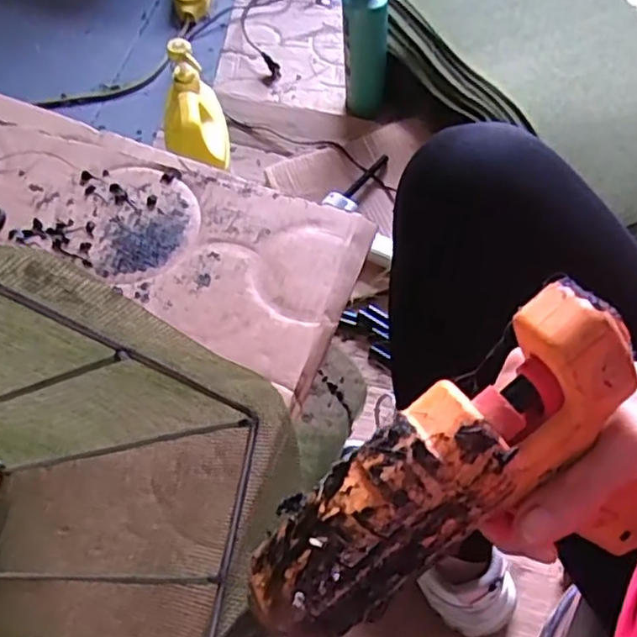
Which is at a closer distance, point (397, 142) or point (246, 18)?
point (397, 142)

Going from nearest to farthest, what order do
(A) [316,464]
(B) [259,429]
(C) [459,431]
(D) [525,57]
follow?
(C) [459,431], (B) [259,429], (A) [316,464], (D) [525,57]

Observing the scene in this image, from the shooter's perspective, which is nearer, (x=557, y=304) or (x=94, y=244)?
(x=557, y=304)

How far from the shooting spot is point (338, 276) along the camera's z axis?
516mm

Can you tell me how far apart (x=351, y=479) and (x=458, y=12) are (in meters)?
0.942

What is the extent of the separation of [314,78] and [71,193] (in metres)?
0.684

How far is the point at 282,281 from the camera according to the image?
520mm

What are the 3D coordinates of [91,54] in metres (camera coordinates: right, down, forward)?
(-0.388, -0.453, 1.201)

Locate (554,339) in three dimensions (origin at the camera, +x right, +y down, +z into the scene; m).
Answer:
(0.077, 0.007, 0.212)

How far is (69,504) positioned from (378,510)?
0.294 metres

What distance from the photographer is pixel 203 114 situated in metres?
0.816

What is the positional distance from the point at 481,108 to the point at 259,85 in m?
0.391

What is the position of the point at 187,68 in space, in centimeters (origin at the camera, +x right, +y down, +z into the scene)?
(-15.5, -29.8, 82.7)

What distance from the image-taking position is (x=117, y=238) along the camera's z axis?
0.548 metres

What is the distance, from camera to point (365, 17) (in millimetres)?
962

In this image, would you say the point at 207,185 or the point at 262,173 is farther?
the point at 262,173

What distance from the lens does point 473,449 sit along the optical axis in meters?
0.213

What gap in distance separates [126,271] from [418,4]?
0.726 metres

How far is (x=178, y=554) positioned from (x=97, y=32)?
1.056m

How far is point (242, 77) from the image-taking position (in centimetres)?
114.1

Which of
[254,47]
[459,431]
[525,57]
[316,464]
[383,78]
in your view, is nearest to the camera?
[459,431]

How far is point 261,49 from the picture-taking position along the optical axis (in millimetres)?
1182

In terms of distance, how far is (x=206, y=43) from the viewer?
1188 mm
